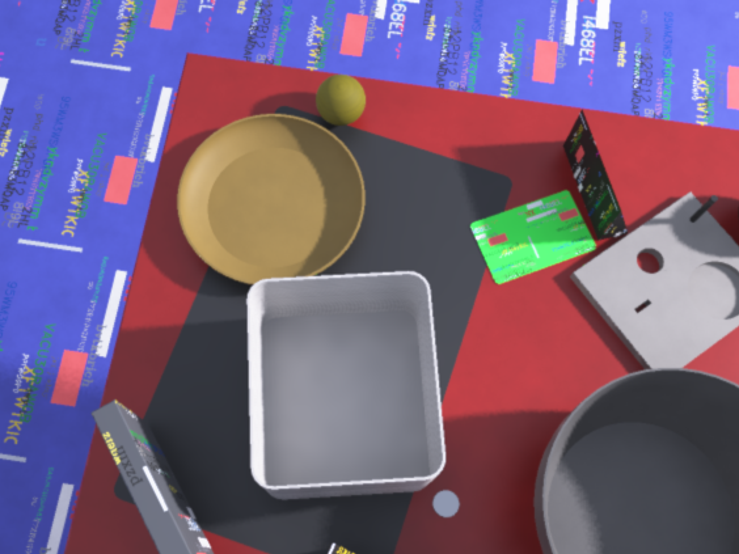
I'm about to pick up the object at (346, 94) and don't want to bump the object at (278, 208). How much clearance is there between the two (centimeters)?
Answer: ~0.8 centimeters.
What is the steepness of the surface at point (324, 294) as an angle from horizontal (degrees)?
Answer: ~90°.
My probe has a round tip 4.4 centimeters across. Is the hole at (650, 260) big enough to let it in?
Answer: No.
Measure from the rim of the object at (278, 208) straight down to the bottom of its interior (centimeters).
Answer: ~1.7 centimeters.
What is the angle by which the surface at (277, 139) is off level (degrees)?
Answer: ~27°.
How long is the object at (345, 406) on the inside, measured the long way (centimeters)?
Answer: ~13.4 centimeters.
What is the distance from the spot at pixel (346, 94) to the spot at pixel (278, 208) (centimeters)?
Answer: ~10.3 centimeters.
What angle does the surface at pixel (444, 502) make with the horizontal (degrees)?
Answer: ~0°.
